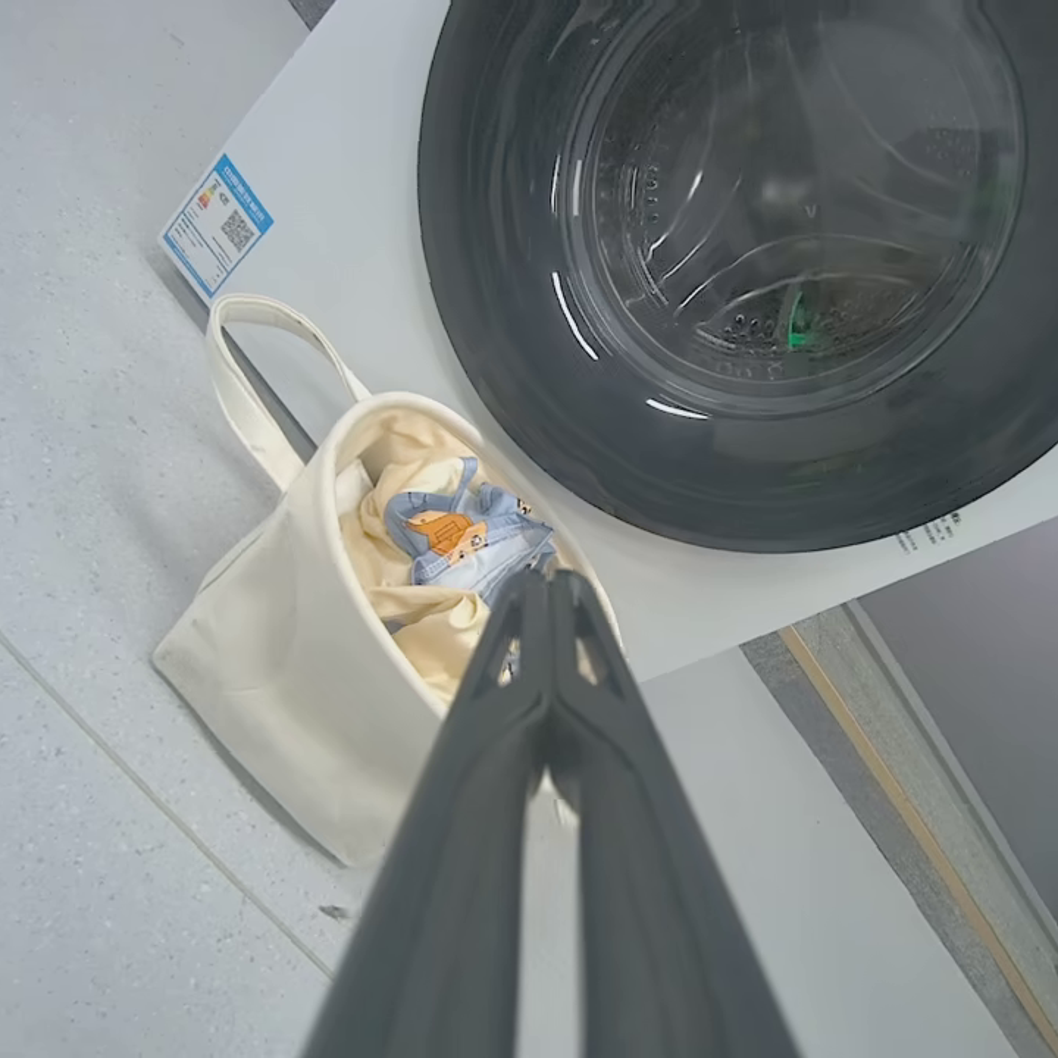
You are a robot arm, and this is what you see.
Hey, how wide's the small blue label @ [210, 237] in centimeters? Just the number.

7.0

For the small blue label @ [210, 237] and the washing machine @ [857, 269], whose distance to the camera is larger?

small blue label

